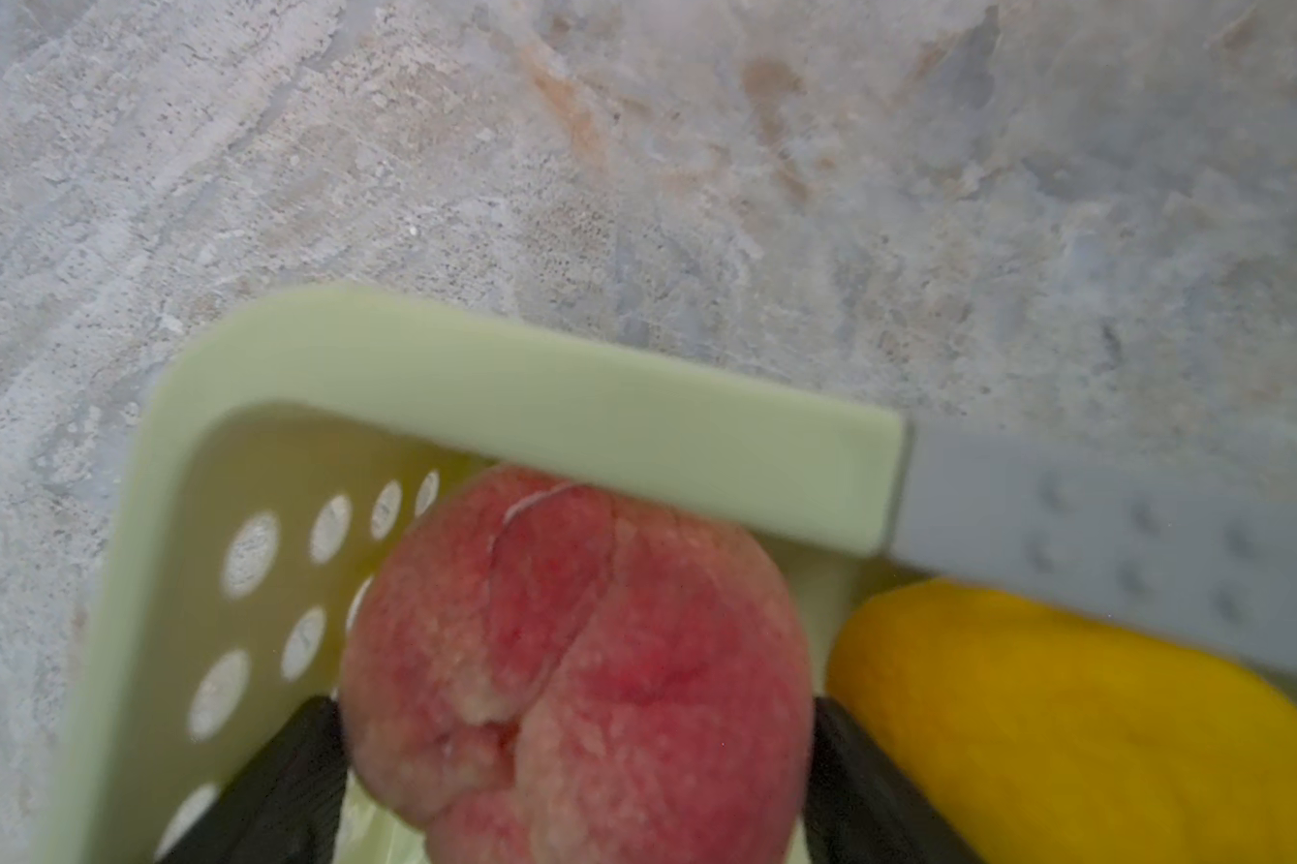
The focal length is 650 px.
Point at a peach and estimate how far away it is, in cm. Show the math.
Pixel: (575, 667)
Opposite edges: (340, 705), (811, 705)
Size in the image = 811 - 340 = 471 px
True size ≈ 5.9 cm
Distance from the camera = focal length · true size / size in the image = 650 · 5.9 / 471 = 8.1 cm
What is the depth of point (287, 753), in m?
0.08
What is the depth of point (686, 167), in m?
0.14
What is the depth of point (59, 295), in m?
0.16
